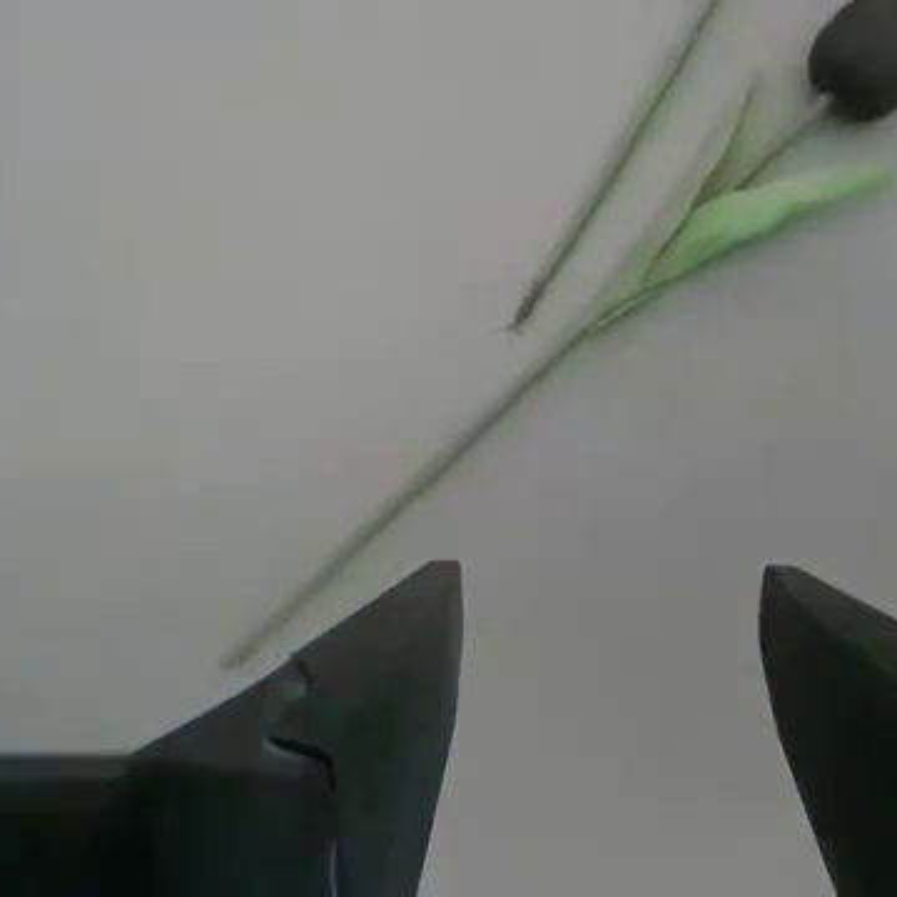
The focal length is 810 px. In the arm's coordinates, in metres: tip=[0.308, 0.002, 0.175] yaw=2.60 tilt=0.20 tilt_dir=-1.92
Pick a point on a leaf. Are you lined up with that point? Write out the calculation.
Leaf: at (741, 215)
Going straight down, the gripper lands at: (591, 420)
Error right in the picture ~ 0.051 m
Error up in the picture ~ 0.071 m
Picture right, in the arm's axes = (cos(yaw), sin(yaw)) = (cos(2.60), sin(2.60)) = (-0.857, 0.516)
Picture up, in the arm's axes = (-sin(yaw), cos(yaw)) = (-0.516, -0.857)
Move = error right * picture right + error up * picture up = 0.051 * (-0.857, 0.516) + 0.071 * (-0.516, -0.857) = (-0.080, -0.035) m
Goal = tip + move = (0.308, 0.002) + (-0.080, -0.035) = (0.228, -0.033) m
Length of the move = sqrt((-0.080)**2 + (-0.035)**2) = 0.087 m
Lined up (within 0.02 m)? 0.087 >= 0.02, so no
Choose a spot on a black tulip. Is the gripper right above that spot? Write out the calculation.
Black tulip: at (883, 38)
Going straight down, the gripper lands at: (591, 420)
Error right in the picture ~ 0.091 m
Error up in the picture ~ 0.125 m
Picture right, in the arm's axes = (cos(yaw), sin(yaw)) = (cos(2.60), sin(2.60)) = (-0.857, 0.516)
Picture up, in the arm's axes = (-sin(yaw), cos(yaw)) = (-0.516, -0.857)
Move = error right * picture right + error up * picture up = 0.091 * (-0.857, 0.516) + 0.125 * (-0.516, -0.857) = (-0.142, -0.060) m
Goal = tip + move = (0.308, 0.002) + (-0.142, -0.060) = (0.166, -0.058) m
Length of the move = sqrt((-0.142)**2 + (-0.060)**2) = 0.154 m
Lined up (within 0.02 m)? 0.154 >= 0.02, so no
